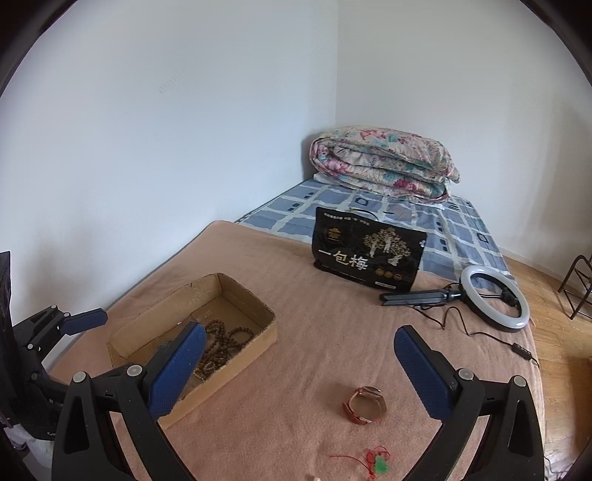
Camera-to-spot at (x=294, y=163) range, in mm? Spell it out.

one thousand forty-seven millimetres

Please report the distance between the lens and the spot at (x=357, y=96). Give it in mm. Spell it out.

one thousand one hundred ninety-four millimetres

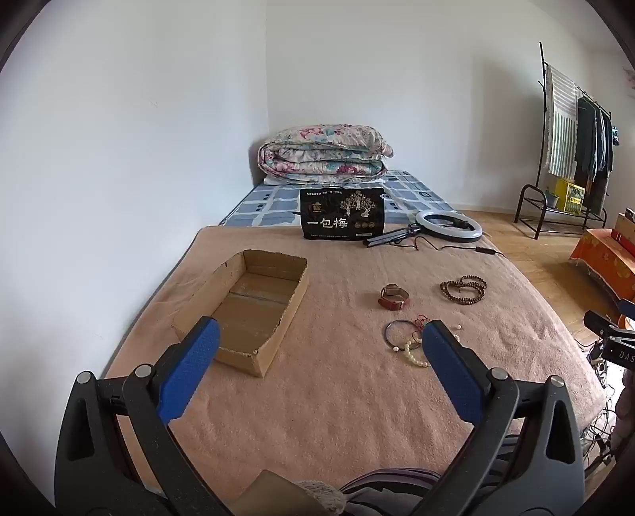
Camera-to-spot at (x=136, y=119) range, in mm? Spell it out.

three hundred eighty-four millimetres

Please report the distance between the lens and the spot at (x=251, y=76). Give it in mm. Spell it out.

one thousand one hundred seventeen millimetres

